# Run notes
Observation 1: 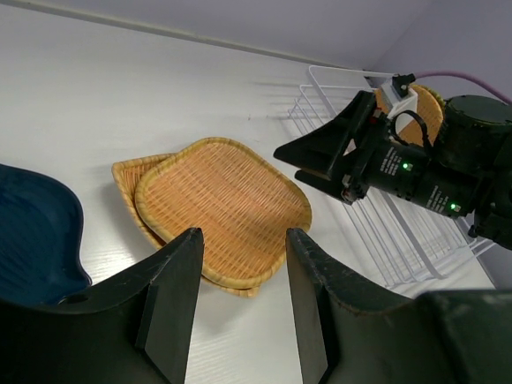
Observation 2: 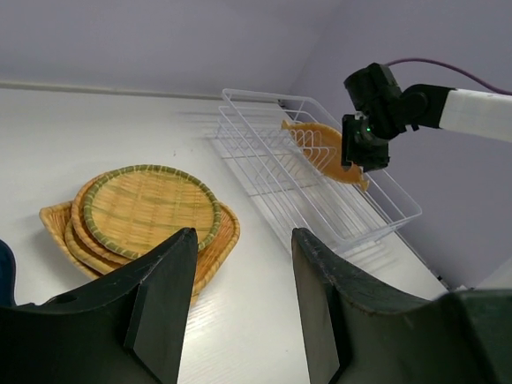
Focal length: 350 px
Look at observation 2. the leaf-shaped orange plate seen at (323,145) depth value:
32 in
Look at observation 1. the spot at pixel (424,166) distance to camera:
14 in
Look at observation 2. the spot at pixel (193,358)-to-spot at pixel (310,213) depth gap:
13 in
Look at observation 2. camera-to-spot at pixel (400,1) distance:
32 in
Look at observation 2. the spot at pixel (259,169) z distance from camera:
30 in
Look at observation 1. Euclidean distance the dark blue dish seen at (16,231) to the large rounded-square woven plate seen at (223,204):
9 in
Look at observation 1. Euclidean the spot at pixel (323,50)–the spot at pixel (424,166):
25 in
